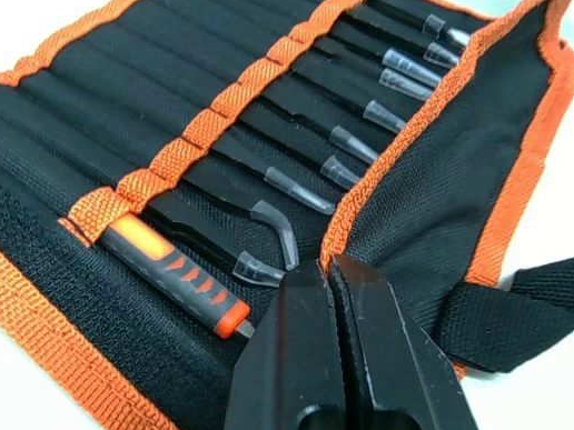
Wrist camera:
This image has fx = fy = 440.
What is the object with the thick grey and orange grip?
It is a hand tool with a thick handle.

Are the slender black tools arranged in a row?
Yes, the slender black tools are arranged in a row.

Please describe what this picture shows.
A black fabric tool roll with orange trim lies open on a white surface, holding a row of slender black tools with clear tip covers and one thicker-handled tool, with a dark gripper at the bottom edge.

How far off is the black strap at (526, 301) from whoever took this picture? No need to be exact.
11 cm

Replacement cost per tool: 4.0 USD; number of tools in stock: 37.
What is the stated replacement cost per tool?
4.0 USD

